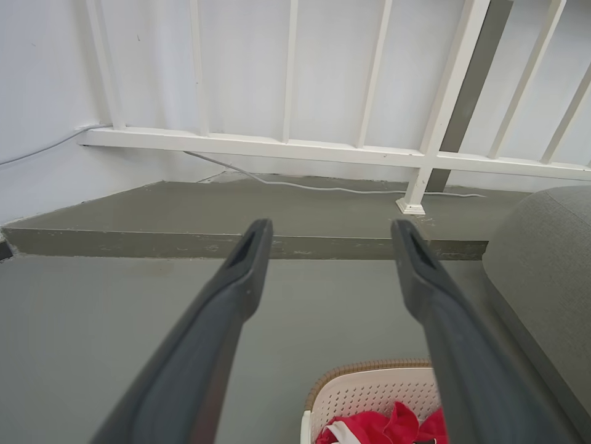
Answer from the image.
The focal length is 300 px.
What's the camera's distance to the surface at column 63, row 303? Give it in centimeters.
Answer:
approximately 62.6cm
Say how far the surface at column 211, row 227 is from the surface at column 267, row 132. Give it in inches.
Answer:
approximately 15.5in
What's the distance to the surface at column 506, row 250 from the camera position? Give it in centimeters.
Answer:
approximately 58.3cm
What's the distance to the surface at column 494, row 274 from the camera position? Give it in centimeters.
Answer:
approximately 61.1cm
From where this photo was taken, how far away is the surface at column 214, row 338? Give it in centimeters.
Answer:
approximately 7.0cm
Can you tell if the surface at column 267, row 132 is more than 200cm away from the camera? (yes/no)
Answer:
no
